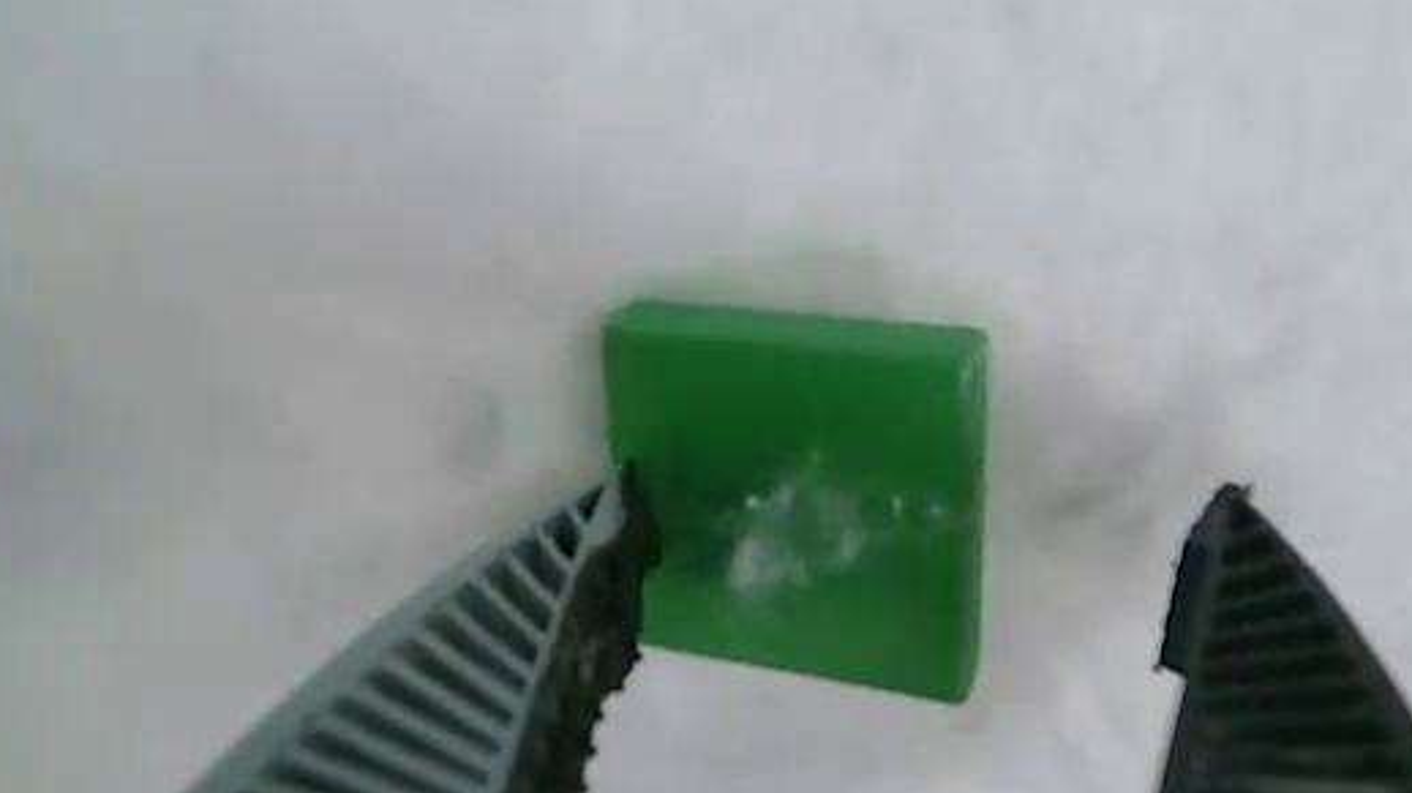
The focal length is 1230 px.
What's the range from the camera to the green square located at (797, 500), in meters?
0.12m

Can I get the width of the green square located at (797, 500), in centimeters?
3cm

